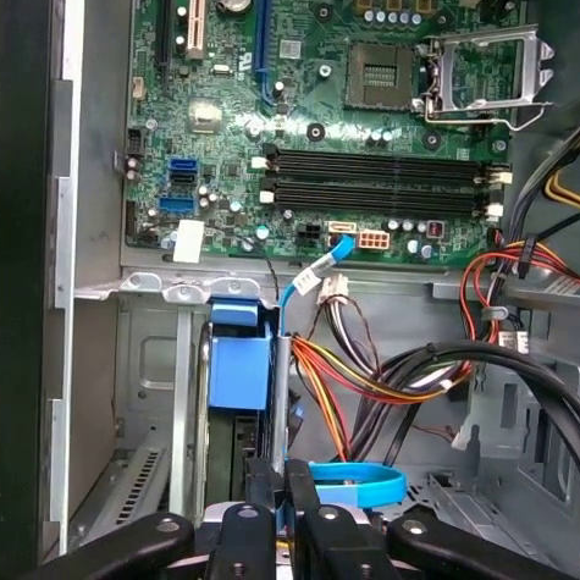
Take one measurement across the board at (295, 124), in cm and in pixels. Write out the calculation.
Real size ~ 24.2 cm
Endpoints: (130, 118), (507, 132)
Size in pixels = sqrt((507 - 130)**2 + (132 - 118)**2) = 377 px
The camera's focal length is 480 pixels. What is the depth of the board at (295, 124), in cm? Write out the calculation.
Depth = focal length * real size / size in pixels = 480 * 24.2 / 377 = 30.8 cm
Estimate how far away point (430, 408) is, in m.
0.335
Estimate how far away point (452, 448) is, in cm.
33.6
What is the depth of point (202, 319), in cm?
18.3
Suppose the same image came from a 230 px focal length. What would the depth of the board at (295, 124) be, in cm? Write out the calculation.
Depth = focal length * real size / size in pixels = 230 * 24.2 / 377 = 14.8 cm
